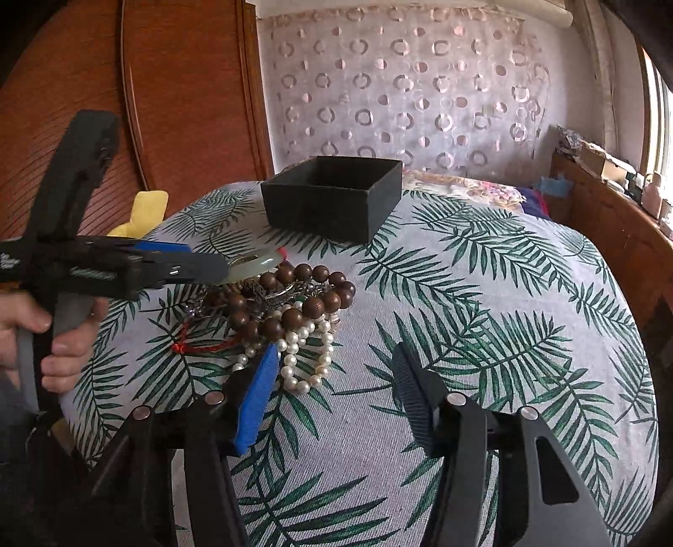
[INFO] distance from camera to point (250, 150): 49 in.
[INFO] distance from camera to point (221, 77): 34 in.
[INFO] distance from camera to point (218, 213): 14 in.
[INFO] distance from camera to point (254, 334): 6 in.
[INFO] distance from camera to point (253, 269): 7 in.
